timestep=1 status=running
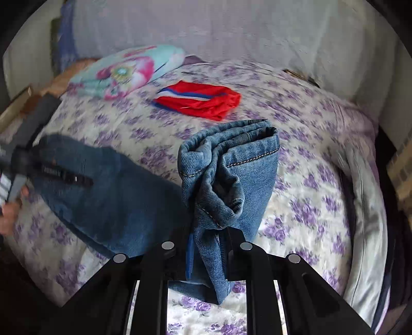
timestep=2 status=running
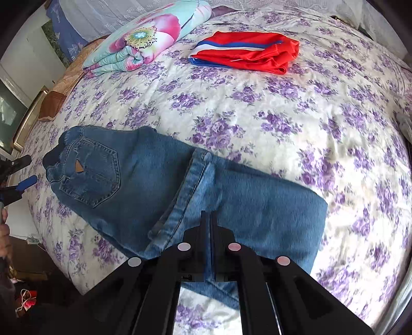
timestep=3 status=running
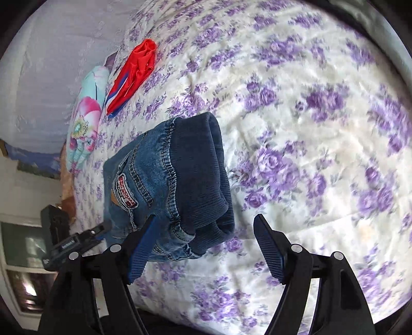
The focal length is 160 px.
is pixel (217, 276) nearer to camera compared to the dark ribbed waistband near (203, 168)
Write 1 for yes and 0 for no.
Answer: 0
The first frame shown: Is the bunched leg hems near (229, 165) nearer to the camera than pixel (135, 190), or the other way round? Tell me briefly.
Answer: The closer one is the bunched leg hems near (229, 165).
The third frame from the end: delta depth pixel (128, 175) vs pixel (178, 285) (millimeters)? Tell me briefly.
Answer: It's 88 millimetres farther away.
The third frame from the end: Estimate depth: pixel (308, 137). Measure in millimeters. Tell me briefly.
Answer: Depth: 404 millimetres.
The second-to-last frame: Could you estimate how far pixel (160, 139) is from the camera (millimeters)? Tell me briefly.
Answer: Somewhere near 212 millimetres.
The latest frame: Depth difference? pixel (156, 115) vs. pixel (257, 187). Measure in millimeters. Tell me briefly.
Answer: Pixel (156, 115) sits 112 millimetres further back.
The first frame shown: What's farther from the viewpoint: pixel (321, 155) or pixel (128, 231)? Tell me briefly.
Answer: Pixel (321, 155) is further.
